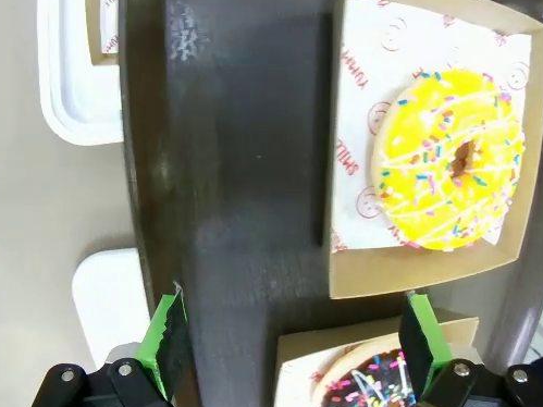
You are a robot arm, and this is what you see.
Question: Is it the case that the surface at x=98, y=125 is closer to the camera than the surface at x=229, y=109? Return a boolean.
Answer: False

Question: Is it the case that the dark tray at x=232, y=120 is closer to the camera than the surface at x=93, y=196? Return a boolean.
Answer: True

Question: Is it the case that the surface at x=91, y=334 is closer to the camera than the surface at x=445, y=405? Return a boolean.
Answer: False

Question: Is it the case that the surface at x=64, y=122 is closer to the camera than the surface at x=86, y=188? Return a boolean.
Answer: True

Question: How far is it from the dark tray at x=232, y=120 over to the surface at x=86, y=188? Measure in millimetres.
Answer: The distance is about 238 millimeters.

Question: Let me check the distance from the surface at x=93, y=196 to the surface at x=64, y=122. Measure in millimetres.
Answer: Roughly 82 millimeters.

